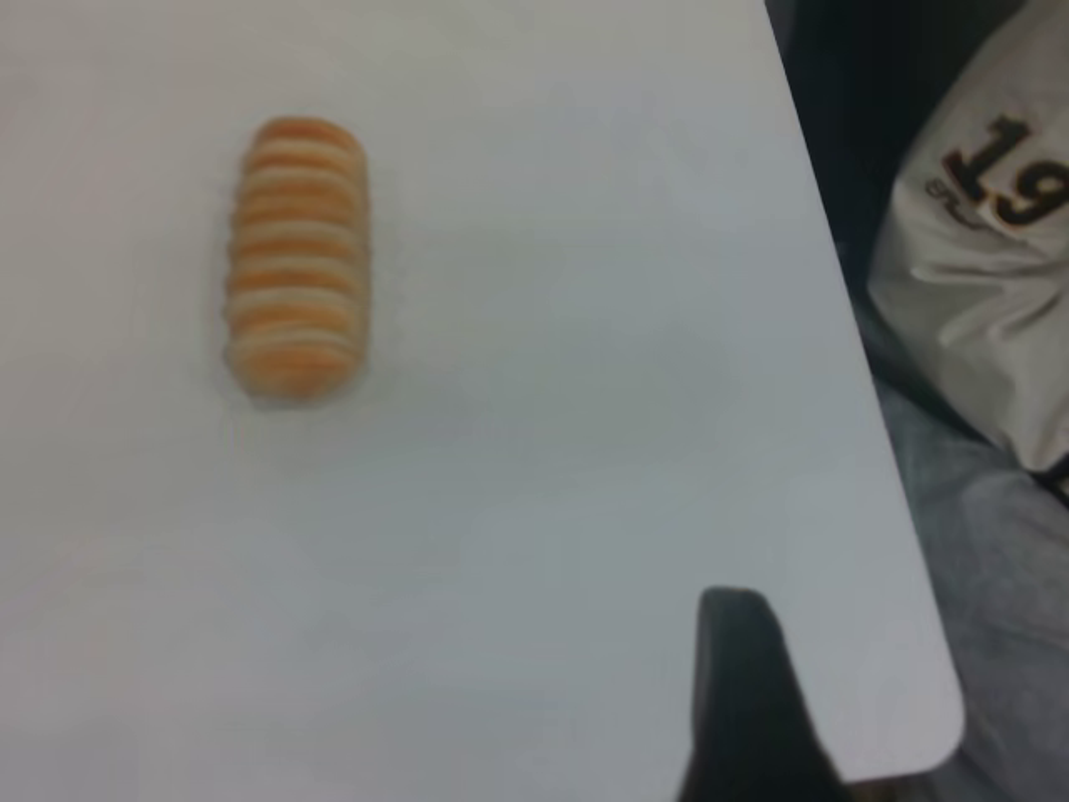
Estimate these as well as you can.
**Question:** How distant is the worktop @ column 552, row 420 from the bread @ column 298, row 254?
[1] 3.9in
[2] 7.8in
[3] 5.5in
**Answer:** 3

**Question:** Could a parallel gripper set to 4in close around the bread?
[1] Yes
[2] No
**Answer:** 1

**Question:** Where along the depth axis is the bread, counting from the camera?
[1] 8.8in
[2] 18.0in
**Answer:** 2

